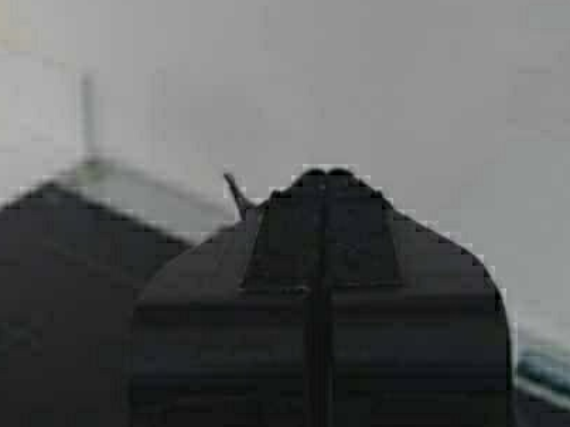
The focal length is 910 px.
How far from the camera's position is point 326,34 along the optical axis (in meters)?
0.781

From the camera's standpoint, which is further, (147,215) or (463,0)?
(147,215)

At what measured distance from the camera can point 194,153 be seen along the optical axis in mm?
951

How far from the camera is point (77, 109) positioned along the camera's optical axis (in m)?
1.034

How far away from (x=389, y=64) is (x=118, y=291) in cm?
32.5

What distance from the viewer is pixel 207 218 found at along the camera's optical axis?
3.149 feet

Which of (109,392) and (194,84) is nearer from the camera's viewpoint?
(109,392)

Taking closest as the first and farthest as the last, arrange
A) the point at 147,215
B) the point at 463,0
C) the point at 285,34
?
the point at 463,0 → the point at 285,34 → the point at 147,215

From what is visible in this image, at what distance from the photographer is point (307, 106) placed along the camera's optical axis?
831 mm

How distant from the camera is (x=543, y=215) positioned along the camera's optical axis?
0.736 meters

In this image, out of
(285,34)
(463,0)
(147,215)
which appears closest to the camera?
(463,0)

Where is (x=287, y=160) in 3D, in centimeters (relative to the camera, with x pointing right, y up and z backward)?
(0.3, 5.1, -87.6)

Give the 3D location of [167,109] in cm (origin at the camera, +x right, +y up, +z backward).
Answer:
(-12.1, 10.8, -94.6)

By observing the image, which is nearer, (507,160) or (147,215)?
(507,160)

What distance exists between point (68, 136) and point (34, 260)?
0.725 feet

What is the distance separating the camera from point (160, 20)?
0.894 m

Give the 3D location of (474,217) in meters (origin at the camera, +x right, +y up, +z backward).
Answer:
(0.163, -0.003, -0.777)

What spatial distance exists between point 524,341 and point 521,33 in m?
0.285

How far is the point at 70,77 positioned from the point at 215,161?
0.209 m

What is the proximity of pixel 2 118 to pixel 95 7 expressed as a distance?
0.258 metres

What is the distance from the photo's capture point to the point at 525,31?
0.669m

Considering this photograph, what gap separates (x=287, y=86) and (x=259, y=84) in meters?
0.033

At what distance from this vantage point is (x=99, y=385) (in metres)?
0.752
